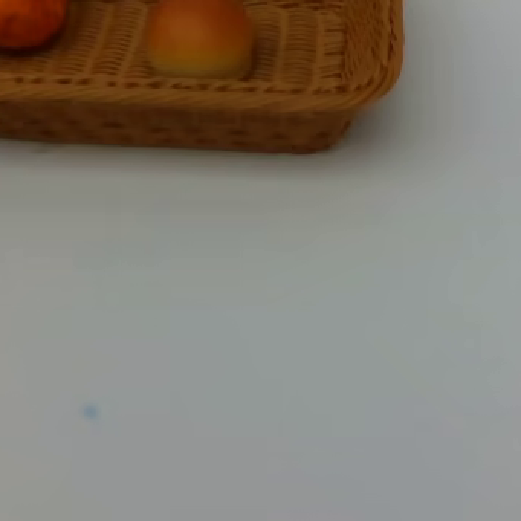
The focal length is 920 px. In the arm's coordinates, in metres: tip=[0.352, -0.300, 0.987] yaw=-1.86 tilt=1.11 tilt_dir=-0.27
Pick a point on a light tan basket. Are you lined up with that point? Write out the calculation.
Light tan basket: at (132, 110)
Going straight down, the gripper lands: below the image
Gap right in the image ≈ -0.086 m
Gap up in the image ≈ 0.325 m
Image right, in the arm's axes = (cos(yaw), sin(yaw)) = (cos(-1.86), sin(-1.86)) = (-0.285, -0.958)
Image up, in the arm's axes = (-sin(yaw), cos(yaw)) = (0.958, -0.285)
Move = gap right × image right + gap up × image up = -0.086 × (-0.285, -0.958) + 0.325 × (0.958, -0.285) = (0.336, -0.010) m
Target = tip + move = (0.352, -0.300) + (0.336, -0.010) = (0.688, -0.310) m
Distance to move = √(0.336² + (-0.010)²) = 0.336 m
Lined up (within 0.02 m)? 0.336 ≥ 0.02, so no
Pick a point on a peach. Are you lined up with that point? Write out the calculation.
Peach: at (199, 32)
Going straight down, the gripper lands: below the image
Gap right in the image ≈ -0.051 m
Gap up in the image ≈ 0.386 m
Image right, in the arm's axes = (cos(yaw), sin(yaw)) = (cos(-1.86), sin(-1.86)) = (-0.285, -0.958)
Image up, in the arm's axes = (-sin(yaw), cos(yaw)) = (0.958, -0.285)
Move = gap right × image right + gap up × image up = -0.051 × (-0.285, -0.958) + 0.386 × (0.958, -0.285) = (0.384, -0.061) m
Target = tip + move = (0.352, -0.300) + (0.384, -0.061) = (0.736, -0.361) m
Distance to move = √(0.384² + (-0.061)²) = 0.389 m
Lined up (within 0.02 m)? 0.389 ≥ 0.02, so no
